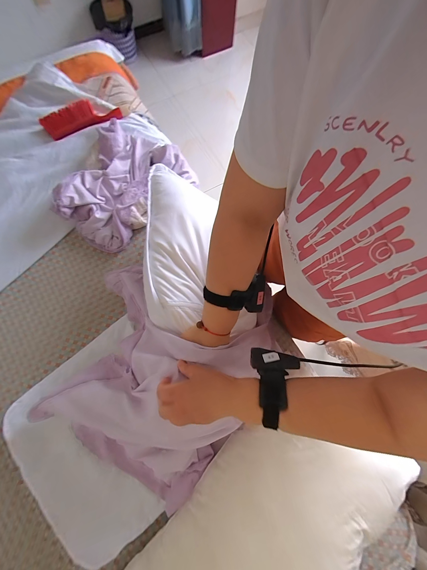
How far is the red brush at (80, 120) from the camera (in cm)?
75.8
